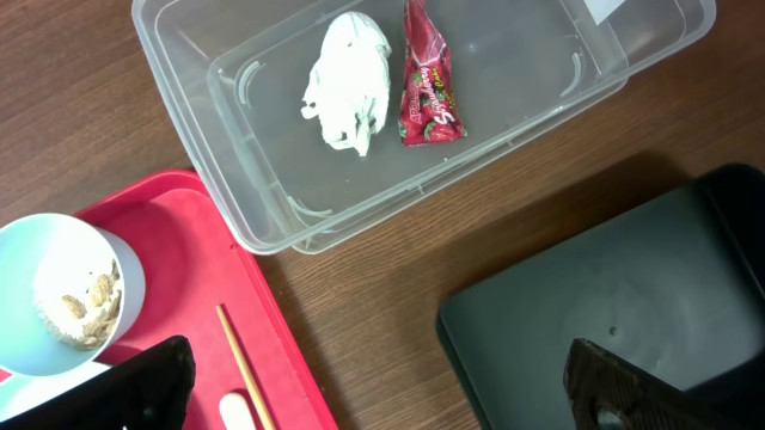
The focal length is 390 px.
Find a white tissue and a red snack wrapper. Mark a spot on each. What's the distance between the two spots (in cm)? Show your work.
White tissue: pixel (347, 96), depth: about 30.3 cm
Red snack wrapper: pixel (432, 126), depth: about 31.0 cm
Difference in the image plane: about 7.1 cm
Depth difference = 31.0 - 30.3 = 0.7 cm
Total distance = sqrt(difference in the image plane^2 + depth difference^2) = sqrt(7.1^2 + 0.7^2) = 7.1 cm
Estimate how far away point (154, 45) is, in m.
0.238
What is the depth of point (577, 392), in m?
0.089
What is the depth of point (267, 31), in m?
0.330
